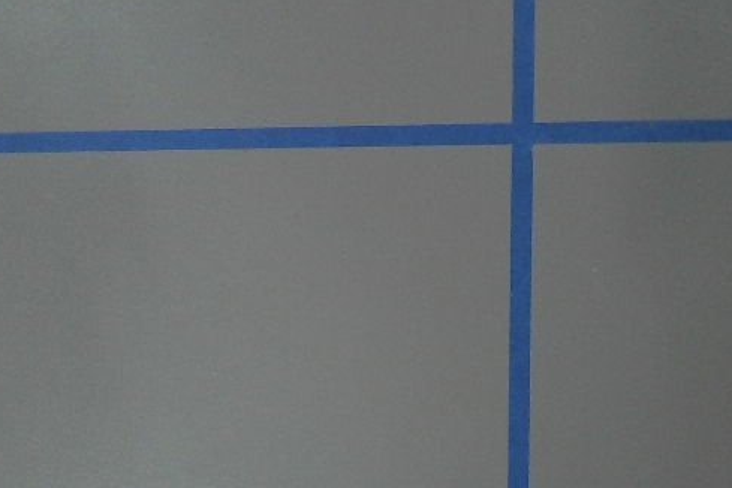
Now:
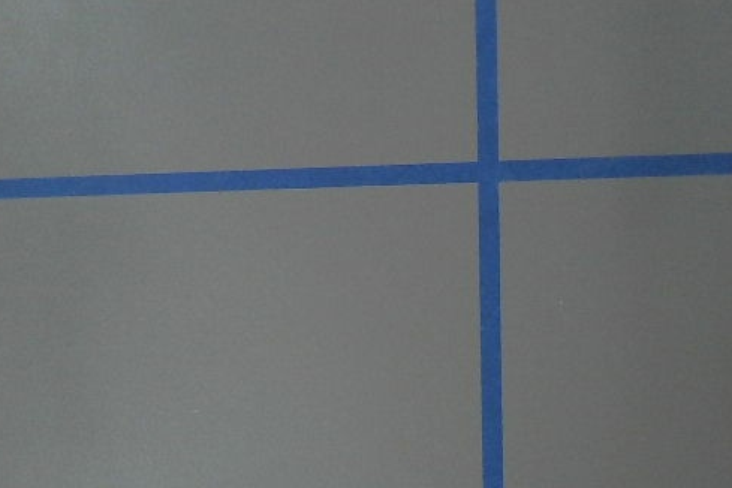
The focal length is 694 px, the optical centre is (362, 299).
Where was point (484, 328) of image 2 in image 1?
[513, 294]
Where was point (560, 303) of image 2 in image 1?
[592, 270]
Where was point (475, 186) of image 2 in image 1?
[509, 148]
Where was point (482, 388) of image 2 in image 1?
[510, 356]
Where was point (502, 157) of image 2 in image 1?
[537, 120]
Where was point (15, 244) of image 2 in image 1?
[34, 200]
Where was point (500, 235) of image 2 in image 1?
[533, 200]
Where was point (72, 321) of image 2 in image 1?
[91, 279]
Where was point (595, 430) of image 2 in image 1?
[623, 400]
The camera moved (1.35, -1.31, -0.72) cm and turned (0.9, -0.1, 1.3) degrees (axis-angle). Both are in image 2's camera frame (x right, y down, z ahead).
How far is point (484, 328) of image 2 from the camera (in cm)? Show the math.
Same point in image 1: (513, 294)
Lens distortion: small
With the camera's turn undone = (513, 294) rotated by (-0.9, 0.1, -1.3) degrees = (514, 301)
Parallax in x = 514 − 484 = 30 px
Pixels from centre = 514 − 362 = 152 px
Depth = (focal length × move right − pixels from centre × move ahead) / parallax = (694 × 1.35 − 152 × (-0.72)) / 30 = (936.9 − (-109.44)) / 30 = 1046.34 / 30 = 34.9 cm
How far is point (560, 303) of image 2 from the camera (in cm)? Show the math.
Same point in image 1: (592, 270)
Lens distortion: small
With the camera's turn undone = (592, 270) rotated by (-0.9, 0.1, -1.3) degrees = (593, 276)
Parallax in x = 593 − 560 = 33 px
Pixels from centre = 593 − 362 = 231 px
Depth = (focal length × move right − pixels from centre × move ahead) / parallax = (694 × 1.35 − 231 × (-0.72)) / 33 = (936.9 − (-166.32)) / 33 = 1103.22 / 33 = 33.4 cm
